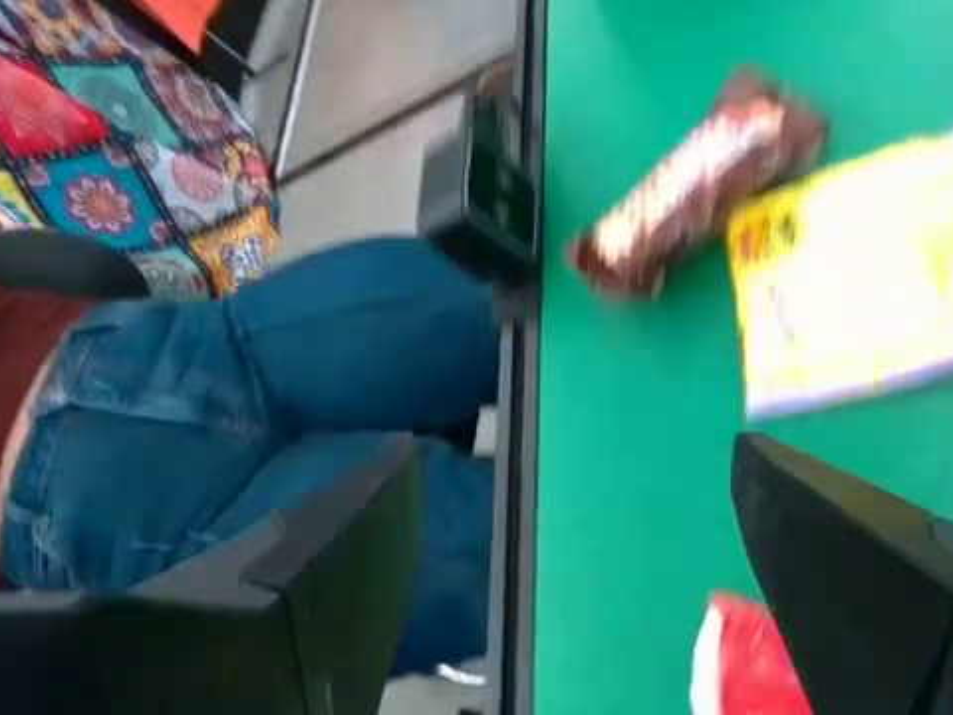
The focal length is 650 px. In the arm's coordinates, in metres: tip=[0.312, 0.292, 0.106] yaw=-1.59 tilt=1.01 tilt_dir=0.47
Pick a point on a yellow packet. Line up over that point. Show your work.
Yellow packet: at (882, 269)
Spot straight below the gripper: (775, 554)
Offset right in the image ≈ 0.046 m
Offset up in the image ≈ 0.076 m
Image right, in the arm's axes = (cos(yaw), sin(yaw)) = (cos(-1.59), sin(-1.59)) = (-0.019, -1.000)
Image up, in the arm's axes = (-sin(yaw), cos(yaw)) = (1.000, -0.019)
Move = offset right × image right + offset up × image up = 0.046 × (-0.019, -1.000) + 0.076 × (1.000, -0.019) = (0.075, -0.047) m
Target = tip + move = (0.312, 0.292) + (0.075, -0.047) = (0.387, 0.245) m
Length of the move = √(0.075² + (-0.047)²) = 0.089 m
Lined up to begin with (within 0.02 m)? 0.089 ≥ 0.02, so no
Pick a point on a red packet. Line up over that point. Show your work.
Red packet: at (751, 656)
Spot straight below the gripper: (775, 554)
Offset right in the image ≈ -0.011 m
Offset up in the image ≈ -0.026 m
Image right, in the arm's axes = (cos(yaw), sin(yaw)) = (cos(-1.59), sin(-1.59)) = (-0.019, -1.000)
Image up, in the arm's axes = (-sin(yaw), cos(yaw)) = (1.000, -0.019)
Move = offset right × image right + offset up × image up = -0.011 × (-0.019, -1.000) + (-0.026) × (1.000, -0.019) = (-0.026, 0.011) m
Target = tip + move = (0.312, 0.292) + (-0.026, 0.011) = (0.286, 0.303) m
Length of the move = √((-0.026)² + 0.011²) = 0.028 m
Lined up to begin with (within 0.02 m)? 0.028 ≥ 0.02, so no
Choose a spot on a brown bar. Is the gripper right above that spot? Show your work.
Brown bar: at (695, 179)
Spot straight below the gripper: (775, 554)
Offset right in the image ≈ 0.003 m
Offset up in the image ≈ 0.115 m
Image right, in the arm's axes = (cos(yaw), sin(yaw)) = (cos(-1.59), sin(-1.59)) = (-0.019, -1.000)
Image up, in the arm's axes = (-sin(yaw), cos(yaw)) = (1.000, -0.019)
Move = offset right × image right + offset up × image up = 0.003 × (-0.019, -1.000) + 0.115 × (1.000, -0.019) = (0.115, -0.005) m
Target = tip + move = (0.312, 0.292) + (0.115, -0.005) = (0.427, 0.287) m
Length of the move = √(0.115² + (-0.005)²) = 0.115 m
Lined up (within 0.02 m)? 0.115 ≥ 0.02, so no
